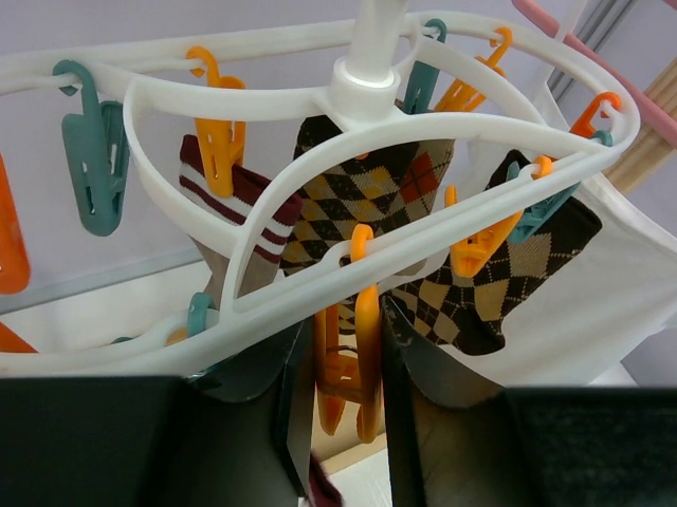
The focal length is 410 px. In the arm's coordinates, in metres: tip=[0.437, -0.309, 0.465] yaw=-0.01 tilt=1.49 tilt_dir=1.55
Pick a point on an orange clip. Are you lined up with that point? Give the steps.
Orange clip: at (365, 317)
Going straight down, the gripper lands at: (346, 307)
Offset right in the image ≈ -0.001 m
Offset up in the image ≈ -0.019 m
Image right, in the arm's axes = (cos(yaw), sin(yaw)) = (cos(-0.01), sin(-0.01)) = (1.000, -0.010)
Image up, in the arm's axes = (-sin(yaw), cos(yaw)) = (0.010, 1.000)
Move = offset right * image right + offset up * image up = -0.001 * (1.000, -0.010) + (-0.019) * (0.010, 1.000) = (-0.001, -0.019) m
New position = tip + move = (0.437, -0.309) + (-0.001, -0.019) = (0.436, -0.328) m
Distance to move = sqrt((-0.001)^2 + (-0.019)^2) = 0.019 m
Lined up (within 0.02 m)? 0.019 < 0.02, so yes
